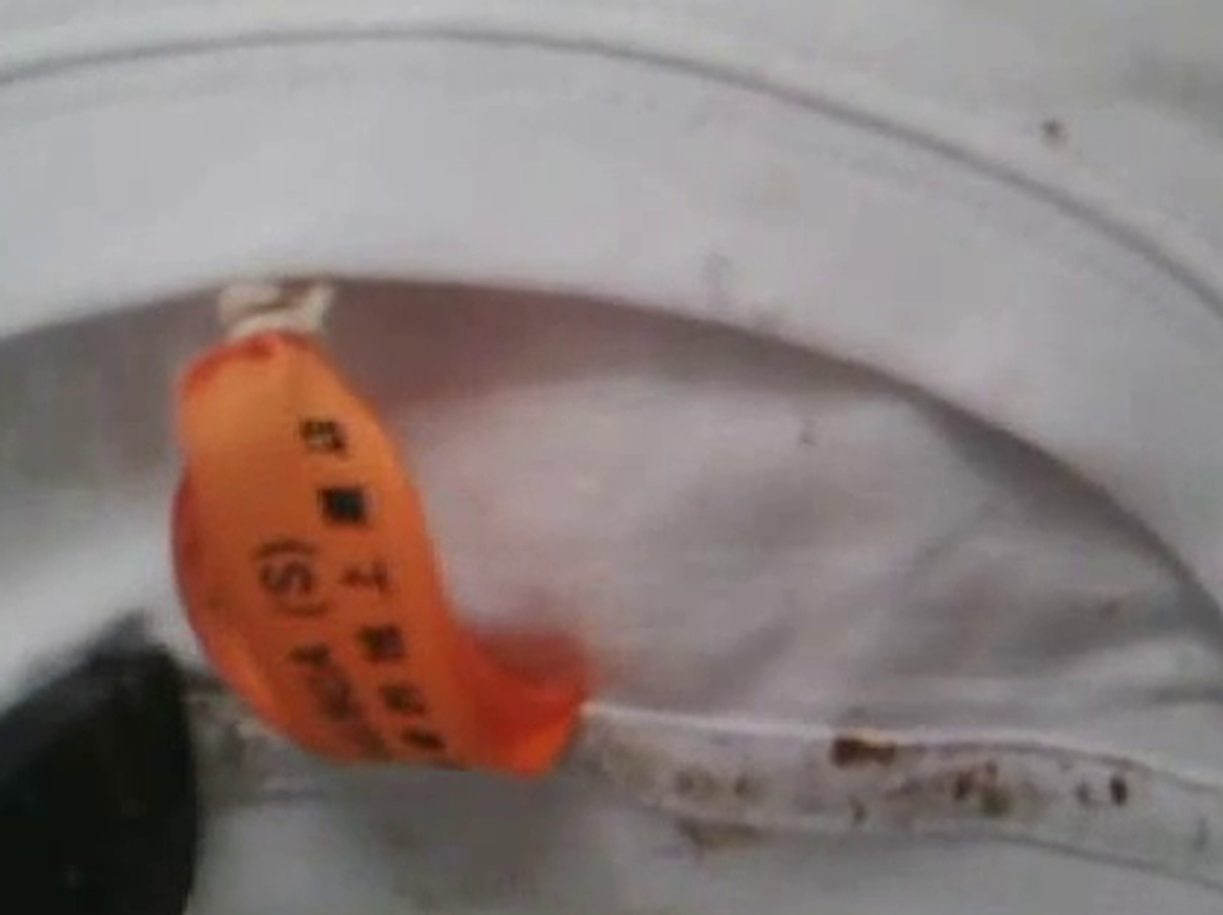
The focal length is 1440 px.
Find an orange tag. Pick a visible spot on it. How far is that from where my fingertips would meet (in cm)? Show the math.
Where the fingertips would meet: at (768, 763), depth ≈ 12.0 cm
Orange tag: at (315, 561), depth ≈ 9.4 cm
Forward = object depth − fingertip depth = 9.4 − 12.0 = -2.6 cm
Right of the fingertips ≈ -3.0 cm
Down from the fingertips ≈ -2.0 cm
Straight-line distance = √(forward² + right² + down²) = √((-2.6)² + (-3.0)² + (-2.0)²) = 4.4 cm
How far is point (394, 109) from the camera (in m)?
0.105
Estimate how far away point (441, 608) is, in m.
0.097
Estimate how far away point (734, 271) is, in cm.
10.6
